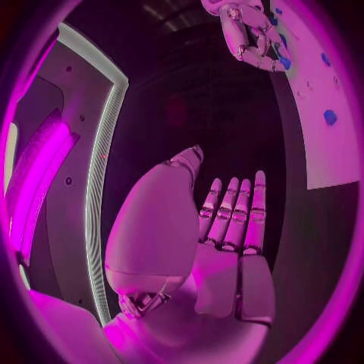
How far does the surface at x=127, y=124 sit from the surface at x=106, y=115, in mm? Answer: The distance from the surface at x=106, y=115 to the surface at x=127, y=124 is 397 mm.
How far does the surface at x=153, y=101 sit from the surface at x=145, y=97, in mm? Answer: The distance from the surface at x=145, y=97 to the surface at x=153, y=101 is 177 mm.
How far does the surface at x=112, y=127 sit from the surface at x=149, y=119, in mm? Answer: The distance from the surface at x=149, y=119 to the surface at x=112, y=127 is 637 mm.
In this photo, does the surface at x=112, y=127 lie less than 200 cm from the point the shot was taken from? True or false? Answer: True
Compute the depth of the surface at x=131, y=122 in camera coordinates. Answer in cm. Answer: The surface at x=131, y=122 has a depth from the camera of 100 cm.
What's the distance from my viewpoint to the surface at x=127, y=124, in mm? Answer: Measured from the camera, the surface at x=127, y=124 is 1027 mm away.
